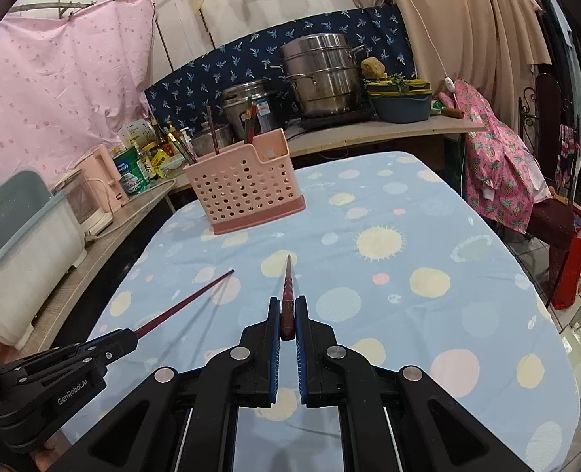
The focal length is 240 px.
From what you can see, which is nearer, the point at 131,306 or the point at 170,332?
the point at 170,332

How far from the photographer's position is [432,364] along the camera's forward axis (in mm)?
161

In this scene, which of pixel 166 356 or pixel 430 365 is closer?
pixel 430 365

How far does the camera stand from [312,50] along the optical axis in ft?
2.158

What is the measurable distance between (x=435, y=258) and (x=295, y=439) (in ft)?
0.797

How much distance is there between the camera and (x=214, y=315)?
29.0cm

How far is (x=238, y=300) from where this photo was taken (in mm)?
300

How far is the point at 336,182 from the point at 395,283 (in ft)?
0.978

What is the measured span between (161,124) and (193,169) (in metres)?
1.138

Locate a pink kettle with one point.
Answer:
[103,177]

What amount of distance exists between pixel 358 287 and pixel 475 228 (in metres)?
0.192

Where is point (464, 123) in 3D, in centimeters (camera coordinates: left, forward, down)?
(-58.5, 60.7, -38.6)

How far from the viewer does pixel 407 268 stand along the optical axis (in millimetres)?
258

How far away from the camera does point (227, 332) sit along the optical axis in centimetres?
26.1

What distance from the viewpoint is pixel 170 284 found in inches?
14.67

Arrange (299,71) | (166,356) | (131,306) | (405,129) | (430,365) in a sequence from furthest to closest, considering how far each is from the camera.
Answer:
(299,71) > (405,129) > (131,306) > (166,356) > (430,365)

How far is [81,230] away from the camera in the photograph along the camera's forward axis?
46.1 cm

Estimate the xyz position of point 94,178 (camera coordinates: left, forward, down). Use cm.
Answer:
(63.1, 59.0, -19.3)
